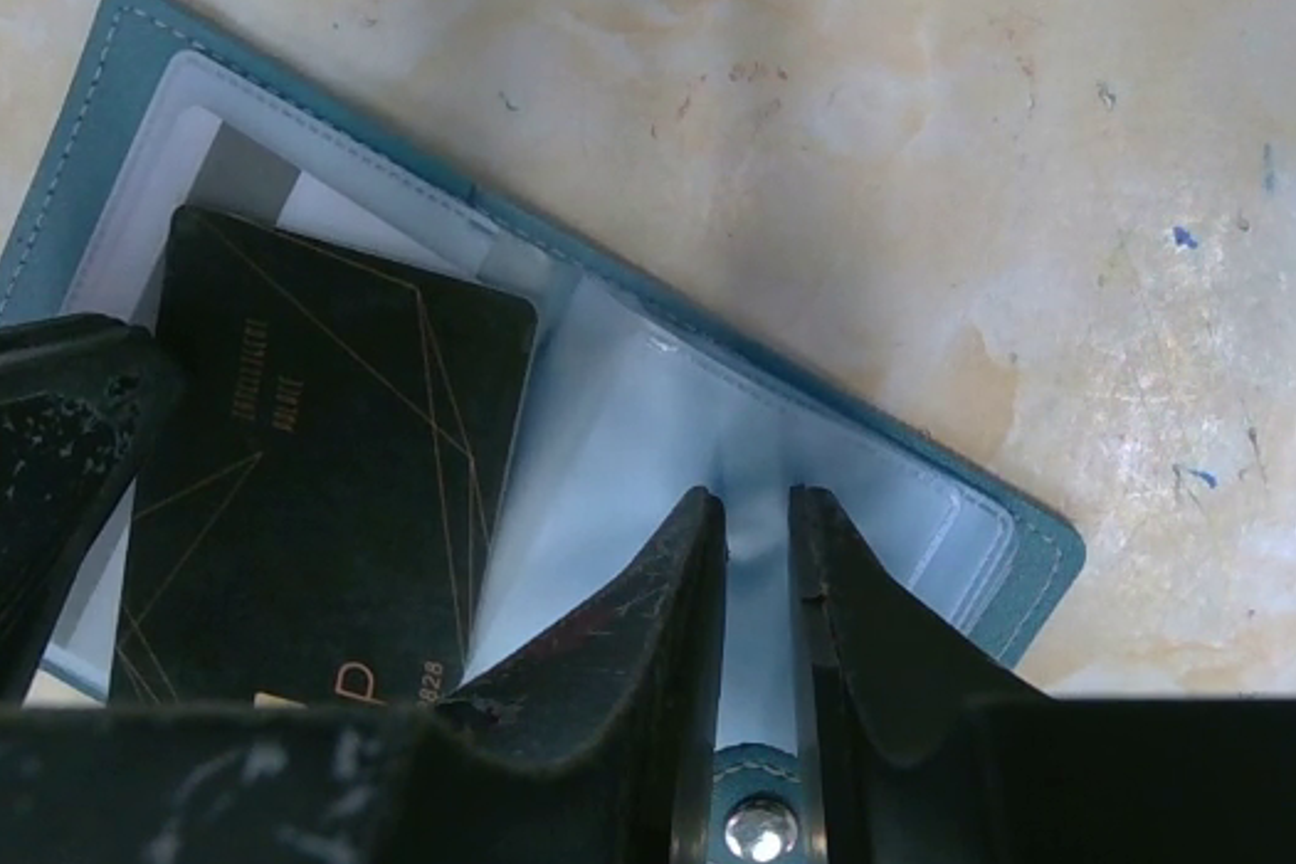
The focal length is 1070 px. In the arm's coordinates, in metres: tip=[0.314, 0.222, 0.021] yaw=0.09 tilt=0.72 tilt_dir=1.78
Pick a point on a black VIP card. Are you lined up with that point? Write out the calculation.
Black VIP card: pixel (319, 490)
Spot straight below the gripper: (766, 490)
Error right in the picture: about -0.062 m
Error up in the picture: about 0.002 m
Picture right, in the arm's axes = (cos(yaw), sin(yaw)) = (cos(0.09), sin(0.09)) = (0.996, 0.090)
Picture up, in the arm's axes = (-sin(yaw), cos(yaw)) = (-0.090, 0.996)
Move = error right * picture right + error up * picture up = -0.062 * (0.996, 0.090) + 0.002 * (-0.090, 0.996) = (-0.062, -0.004) m
New position = tip + move = (0.314, 0.222) + (-0.062, -0.004) = (0.252, 0.218) m
Distance to move = sqrt((-0.062)^2 + (-0.004)^2) = 0.062 m
Lined up (within 0.02 m)? 0.062 >= 0.02, so no
